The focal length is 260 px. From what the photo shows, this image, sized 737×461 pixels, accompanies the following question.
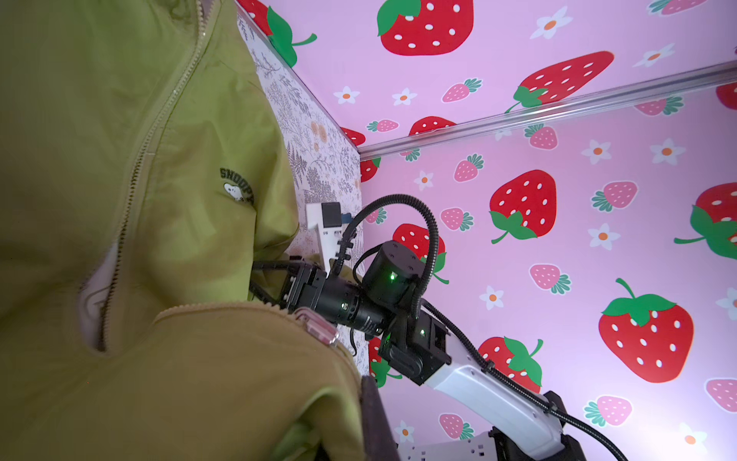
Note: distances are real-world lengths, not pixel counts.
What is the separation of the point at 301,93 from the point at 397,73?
21.7 cm

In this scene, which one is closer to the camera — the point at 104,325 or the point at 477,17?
the point at 104,325

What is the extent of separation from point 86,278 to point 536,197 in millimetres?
857

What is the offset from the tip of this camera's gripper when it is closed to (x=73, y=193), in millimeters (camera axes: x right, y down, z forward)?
(-169, -78, 59)

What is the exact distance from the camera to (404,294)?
0.918ft

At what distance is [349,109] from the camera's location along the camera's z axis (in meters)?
0.667

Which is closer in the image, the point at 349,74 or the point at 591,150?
the point at 349,74

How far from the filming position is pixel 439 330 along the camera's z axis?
314 millimetres

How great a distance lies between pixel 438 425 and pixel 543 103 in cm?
88.2

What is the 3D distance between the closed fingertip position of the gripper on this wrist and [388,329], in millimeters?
212

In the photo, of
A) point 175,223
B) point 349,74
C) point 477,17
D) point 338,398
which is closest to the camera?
point 338,398

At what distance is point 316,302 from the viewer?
11.10 inches

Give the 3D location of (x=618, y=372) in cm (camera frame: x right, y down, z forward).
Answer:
(61.5, 28.5, 60.3)

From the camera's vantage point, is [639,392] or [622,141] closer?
[639,392]

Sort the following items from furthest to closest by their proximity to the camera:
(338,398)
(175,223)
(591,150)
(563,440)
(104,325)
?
(591,150)
(563,440)
(175,223)
(104,325)
(338,398)

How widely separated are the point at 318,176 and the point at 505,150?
0.549m

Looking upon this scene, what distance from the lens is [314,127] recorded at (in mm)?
567

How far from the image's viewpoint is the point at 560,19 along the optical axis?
45.9cm

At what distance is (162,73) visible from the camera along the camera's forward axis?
0.206 metres

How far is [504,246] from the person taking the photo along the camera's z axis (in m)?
0.716

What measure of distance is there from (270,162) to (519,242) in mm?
681

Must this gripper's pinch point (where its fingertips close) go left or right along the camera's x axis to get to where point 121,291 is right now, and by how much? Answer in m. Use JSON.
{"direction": "left", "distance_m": 0.167}

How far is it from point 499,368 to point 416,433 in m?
0.305

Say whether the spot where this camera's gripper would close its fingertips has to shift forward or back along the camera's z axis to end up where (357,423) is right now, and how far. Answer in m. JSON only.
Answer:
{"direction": "back", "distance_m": 0.026}

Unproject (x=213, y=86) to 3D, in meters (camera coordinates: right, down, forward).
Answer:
(-0.145, -0.147, 0.259)

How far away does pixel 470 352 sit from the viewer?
1.050 feet

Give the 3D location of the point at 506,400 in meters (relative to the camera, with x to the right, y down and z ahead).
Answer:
(0.170, 0.170, 0.294)
